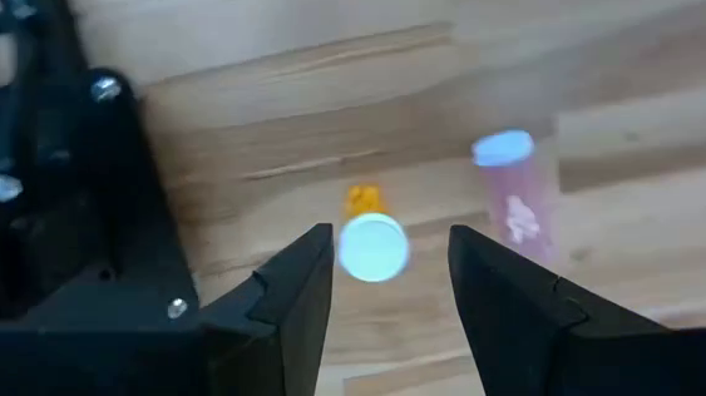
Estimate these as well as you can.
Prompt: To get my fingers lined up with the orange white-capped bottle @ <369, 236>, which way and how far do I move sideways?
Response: Left: 7 millimetres.

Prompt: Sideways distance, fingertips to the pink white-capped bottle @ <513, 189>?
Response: Right: 70 millimetres.

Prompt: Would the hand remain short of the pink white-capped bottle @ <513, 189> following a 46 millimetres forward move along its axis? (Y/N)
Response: Y.

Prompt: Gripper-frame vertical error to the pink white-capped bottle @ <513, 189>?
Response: Down: 26 millimetres.

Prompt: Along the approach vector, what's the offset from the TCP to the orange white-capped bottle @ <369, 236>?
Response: 39 millimetres.

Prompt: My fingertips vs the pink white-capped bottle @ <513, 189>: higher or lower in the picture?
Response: Lower.

